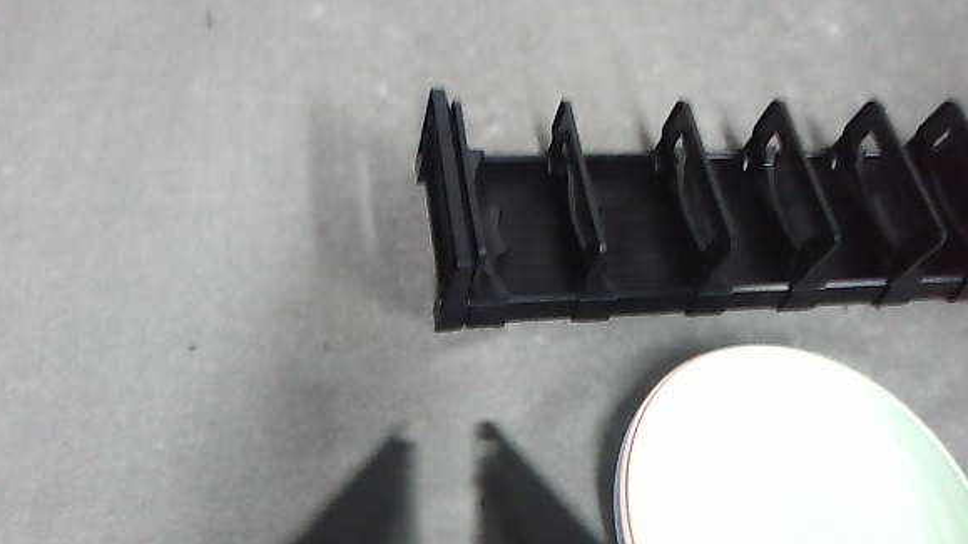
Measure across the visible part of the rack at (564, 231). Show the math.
Physical size ≈ 12.1 cm
Edges: (692, 111), (692, 312)
Apparent size = 312 - 111 = 201 px
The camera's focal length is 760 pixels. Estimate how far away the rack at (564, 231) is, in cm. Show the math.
Depth = focal length × physical size / apparent size = 760 × 12.1 / 201 = 45.8 cm
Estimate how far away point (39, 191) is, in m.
0.45
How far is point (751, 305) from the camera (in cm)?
47.8
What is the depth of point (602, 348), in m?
0.46
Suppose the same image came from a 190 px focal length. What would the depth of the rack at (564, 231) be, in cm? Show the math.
Depth = focal length × physical size / apparent size = 190 × 12.1 / 201 = 11.4 cm
